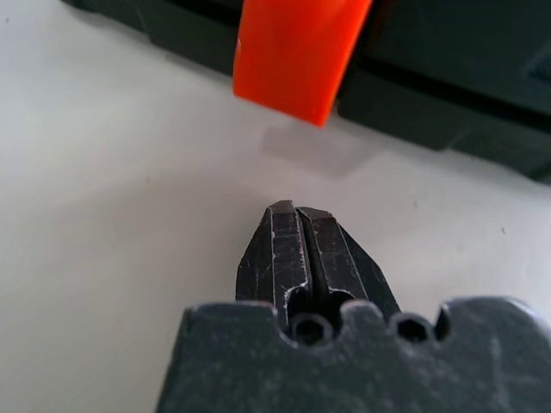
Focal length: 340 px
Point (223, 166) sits 11.2 cm from the camera.
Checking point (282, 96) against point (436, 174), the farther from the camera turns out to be point (436, 174).
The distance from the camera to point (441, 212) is 10.9 cm.
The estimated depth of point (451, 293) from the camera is 10.0 cm.
